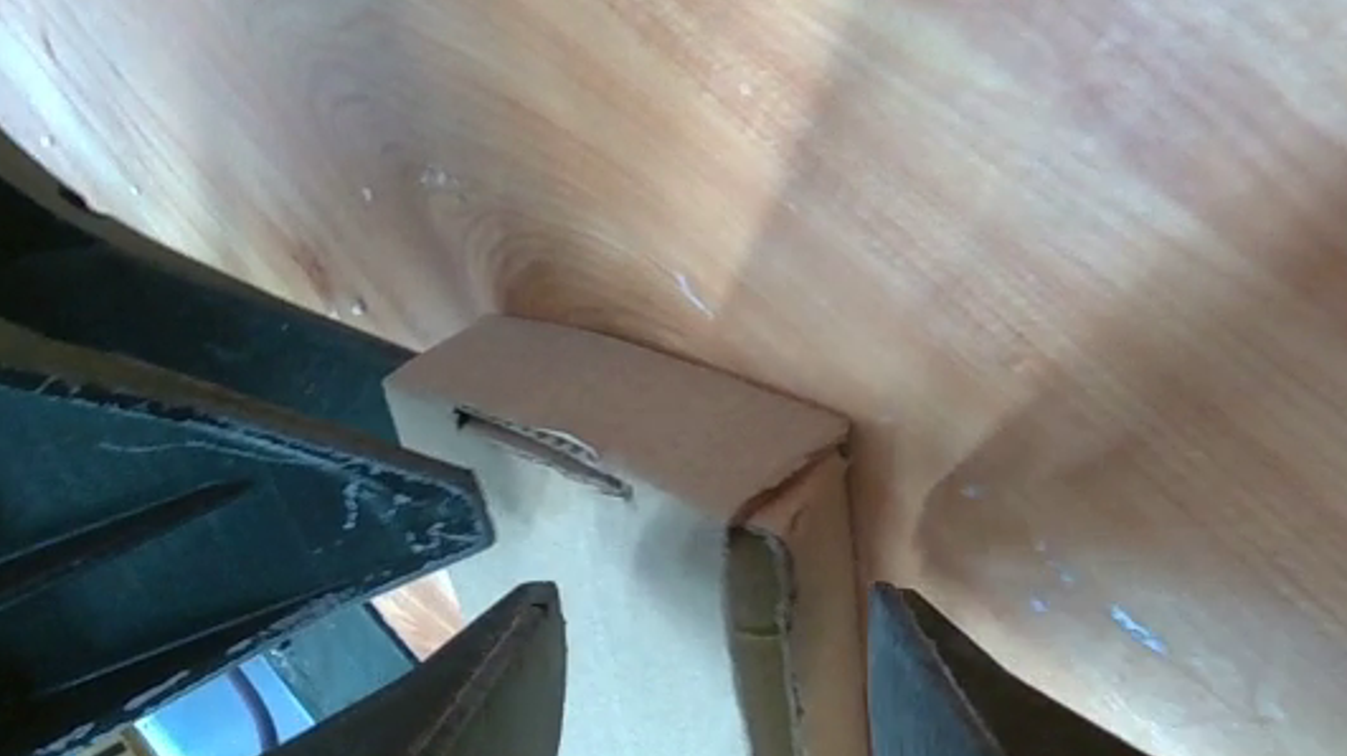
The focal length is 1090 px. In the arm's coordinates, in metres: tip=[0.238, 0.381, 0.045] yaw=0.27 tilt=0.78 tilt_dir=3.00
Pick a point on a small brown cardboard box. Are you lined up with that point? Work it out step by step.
Small brown cardboard box: pixel (660, 473)
Where the gripper would land if lowered straight down: (686, 594)
Error right in the picture: about -0.007 m
Error up in the picture: about 0.015 m
Picture right, in the arm's axes = (cos(yaw), sin(yaw)) = (cos(0.27), sin(0.27)) = (0.964, 0.267)
Picture up, in the arm's axes = (-sin(yaw), cos(yaw)) = (-0.267, 0.964)
Move = error right * picture right + error up * picture up = -0.007 * (0.964, 0.267) + 0.015 * (-0.267, 0.964) = (-0.011, 0.013) m
New position = tip + move = (0.238, 0.381) + (-0.011, 0.013) = (0.227, 0.394) m
Distance to move = sqrt((-0.011)^2 + 0.013^2) = 0.017 m
Lined up (within 0.02 m)? 0.017 < 0.02, so yes
